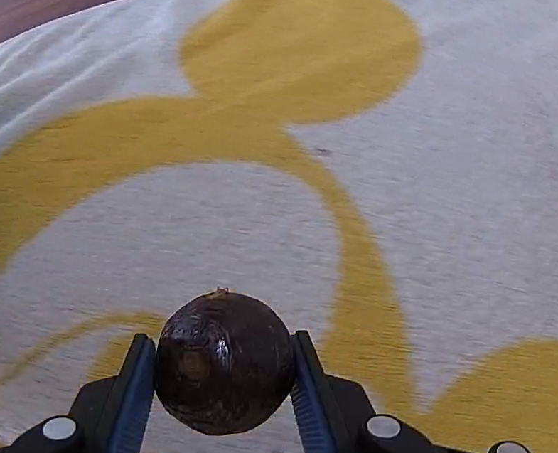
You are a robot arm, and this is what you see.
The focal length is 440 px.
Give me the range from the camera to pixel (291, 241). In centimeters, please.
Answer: Pixel (291, 241) sits about 19.0 cm away.
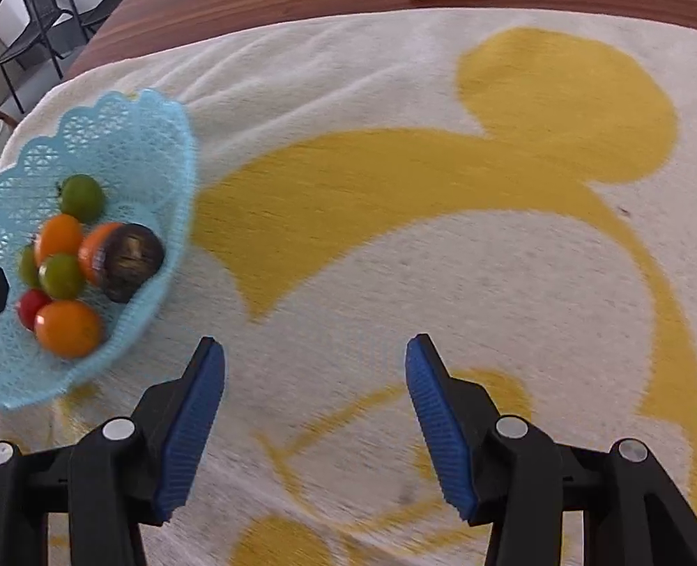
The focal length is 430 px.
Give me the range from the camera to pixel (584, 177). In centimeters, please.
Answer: Pixel (584, 177) sits about 20.1 cm away.
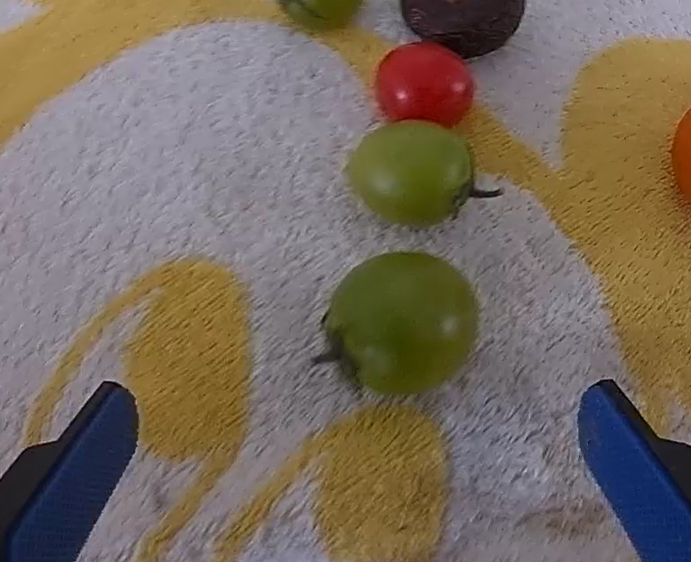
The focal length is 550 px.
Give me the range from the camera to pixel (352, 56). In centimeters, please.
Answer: Pixel (352, 56) sits about 16.5 cm away.
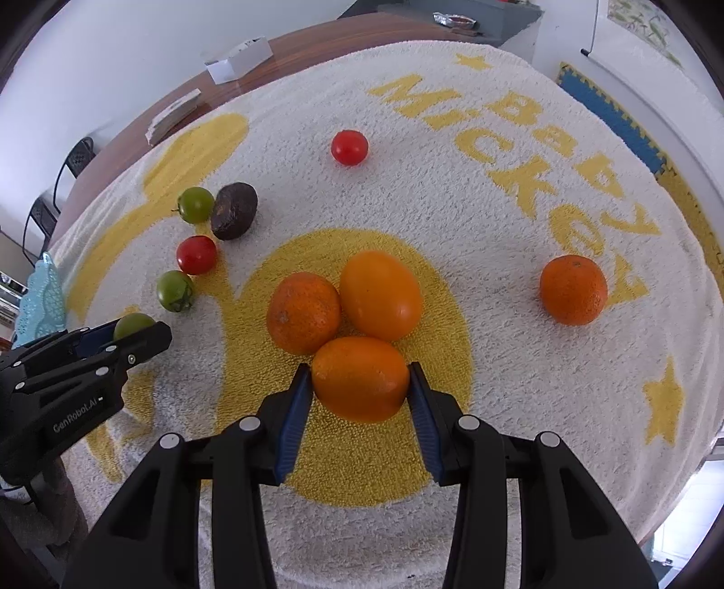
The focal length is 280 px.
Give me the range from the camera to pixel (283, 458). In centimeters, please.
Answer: Pixel (283, 458) sits about 6.8 cm away.
